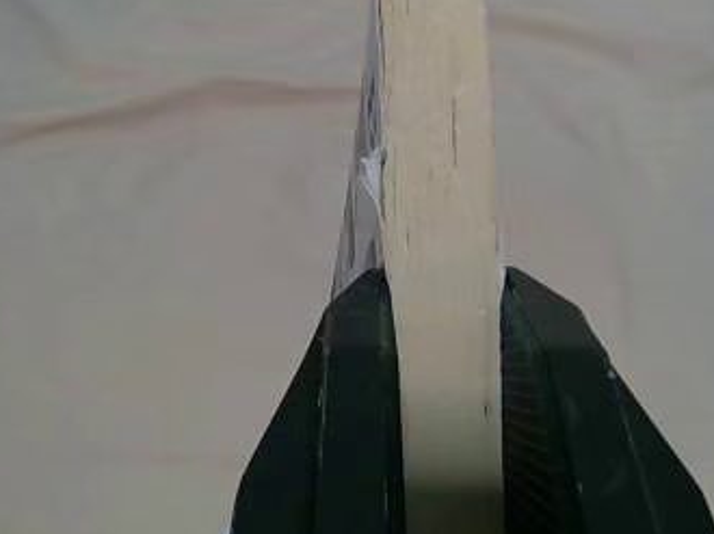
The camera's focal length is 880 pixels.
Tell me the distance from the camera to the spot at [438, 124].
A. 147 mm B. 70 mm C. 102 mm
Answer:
C
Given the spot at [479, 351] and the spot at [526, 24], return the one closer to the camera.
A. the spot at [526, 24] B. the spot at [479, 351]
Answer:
B
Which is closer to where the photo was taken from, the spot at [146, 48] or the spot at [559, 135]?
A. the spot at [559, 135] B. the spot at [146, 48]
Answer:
A
